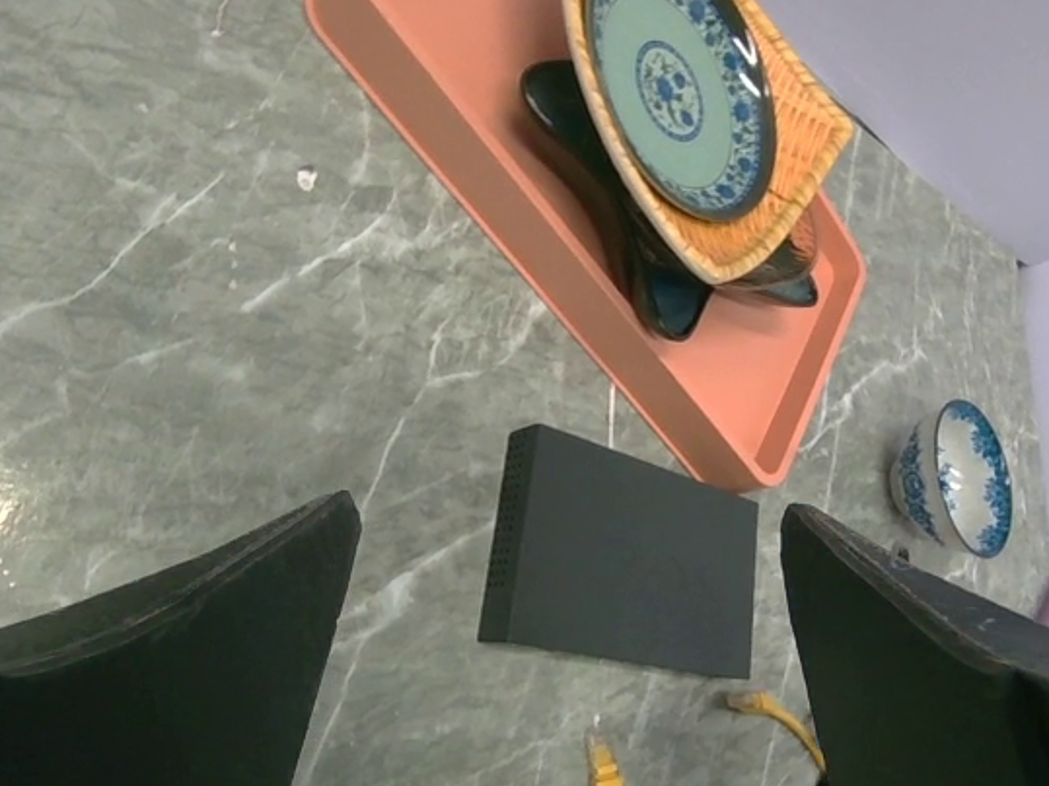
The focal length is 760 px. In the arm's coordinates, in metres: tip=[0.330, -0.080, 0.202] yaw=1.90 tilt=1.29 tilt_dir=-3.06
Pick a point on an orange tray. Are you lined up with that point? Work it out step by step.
Orange tray: pixel (438, 32)
Spot straight below the gripper: (258, 588)
Offset right in the picture ≈ 0.036 m
Offset up in the picture ≈ 0.270 m
Picture right, in the arm's axes = (cos(yaw), sin(yaw)) = (cos(1.90), sin(1.90)) = (-0.323, 0.946)
Picture up, in the arm's axes = (-sin(yaw), cos(yaw)) = (-0.946, -0.323)
Move = offset right × picture right + offset up × picture up = 0.036 × (-0.323, 0.946) + 0.270 × (-0.946, -0.323) = (-0.267, -0.053) m
Target = tip + move = (0.330, -0.080) + (-0.267, -0.053) = (0.063, -0.133) m
Length of the move = √((-0.267)² + (-0.053)²) = 0.272 m
Lined up (within 0.02 m)? 0.272 ≥ 0.02, so no
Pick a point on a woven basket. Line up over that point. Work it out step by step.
Woven basket: pixel (798, 94)
Spot straight below the gripper: (258, 588)
Offset right in the picture ≈ 0.239 m
Offset up in the picture ≈ 0.305 m
Picture right, in the arm's axes = (cos(yaw), sin(yaw)) = (cos(1.90), sin(1.90)) = (-0.323, 0.946)
Picture up, in the arm's axes = (-sin(yaw), cos(yaw)) = (-0.946, -0.323)
Move = offset right × picture right + offset up × picture up = 0.239 × (-0.323, 0.946) + 0.305 × (-0.946, -0.323) = (-0.366, 0.128) m
Target = tip + move = (0.330, -0.080) + (-0.366, 0.128) = (-0.036, 0.048) m
Length of the move = √((-0.366)² + 0.128²) = 0.388 m
Lined up before the move (within 0.02 m)? 0.388 ≥ 0.02, so no
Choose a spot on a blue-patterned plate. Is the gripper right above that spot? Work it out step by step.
Blue-patterned plate: pixel (672, 49)
Spot straight below the gripper: (258, 588)
Offset right in the picture ≈ 0.148 m
Offset up in the picture ≈ 0.292 m
Picture right, in the arm's axes = (cos(yaw), sin(yaw)) = (cos(1.90), sin(1.90)) = (-0.323, 0.946)
Picture up, in the arm's axes = (-sin(yaw), cos(yaw)) = (-0.946, -0.323)
Move = offset right × picture right + offset up × picture up = 0.148 × (-0.323, 0.946) + 0.292 × (-0.946, -0.323) = (-0.324, 0.046) m
Target = tip + move = (0.330, -0.080) + (-0.324, 0.046) = (0.006, -0.034) m
Length of the move = √((-0.324)² + 0.046²) = 0.327 m
Lined up (within 0.02 m)? 0.327 ≥ 0.02, so no
